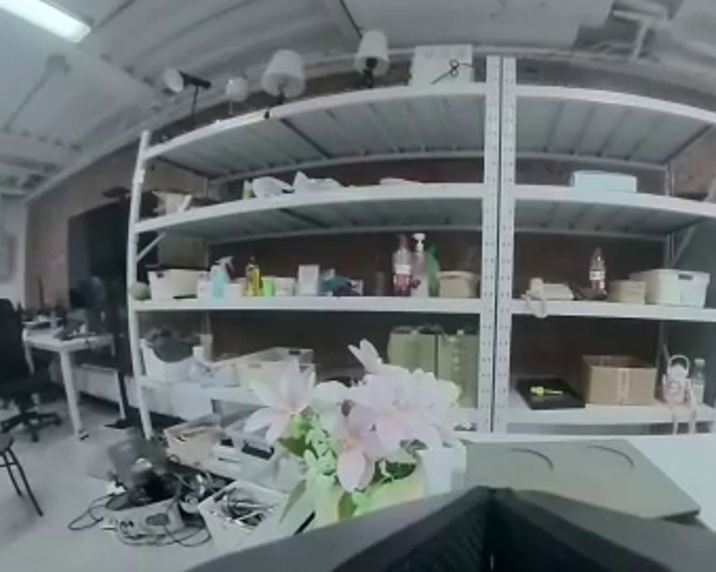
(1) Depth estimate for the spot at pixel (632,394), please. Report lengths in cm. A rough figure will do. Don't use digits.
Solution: Eighty-six centimetres.
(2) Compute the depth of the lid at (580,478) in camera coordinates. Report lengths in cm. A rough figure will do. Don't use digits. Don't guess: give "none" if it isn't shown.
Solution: Twenty-four centimetres.
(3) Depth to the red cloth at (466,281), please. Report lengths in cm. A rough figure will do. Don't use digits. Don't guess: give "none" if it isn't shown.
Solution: none
